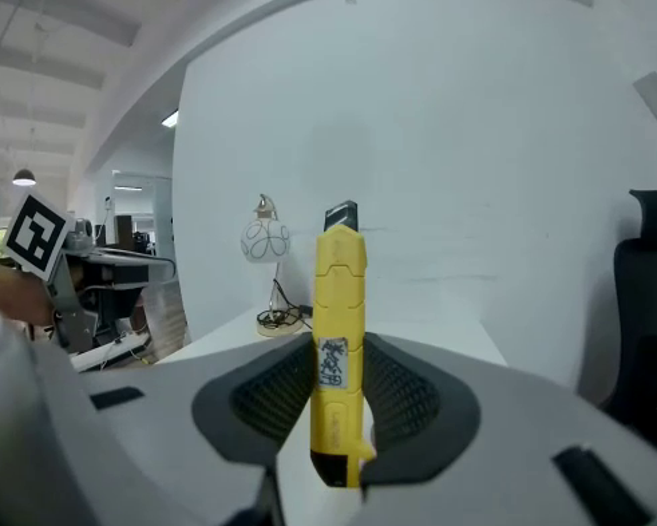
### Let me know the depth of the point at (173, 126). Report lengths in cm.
292.3cm, roughly.

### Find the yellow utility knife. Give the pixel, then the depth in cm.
(337, 348), 10.7cm

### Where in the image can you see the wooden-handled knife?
I can't spot any wooden-handled knife.

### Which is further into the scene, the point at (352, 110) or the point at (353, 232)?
The more distant is the point at (352, 110).

